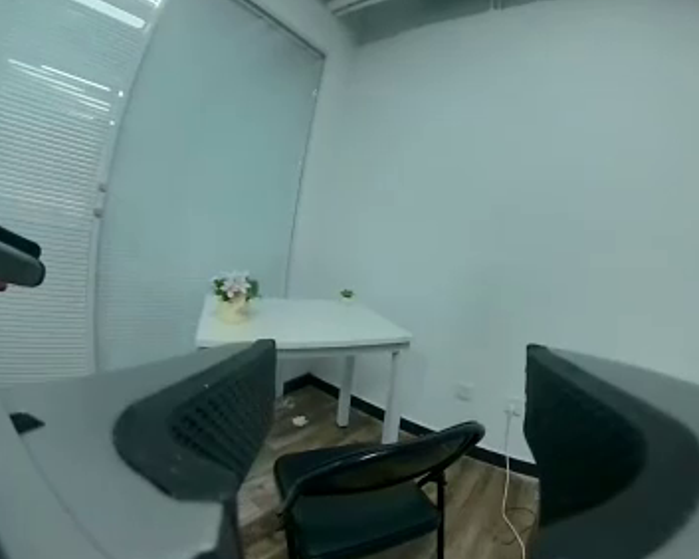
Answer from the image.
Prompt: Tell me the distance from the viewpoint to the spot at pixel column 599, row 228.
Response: 105.4 cm

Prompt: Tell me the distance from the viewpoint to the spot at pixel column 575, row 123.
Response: 105.3 cm

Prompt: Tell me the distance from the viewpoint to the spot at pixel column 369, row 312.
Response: 158.0 cm

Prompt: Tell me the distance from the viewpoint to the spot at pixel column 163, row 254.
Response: 139.5 cm

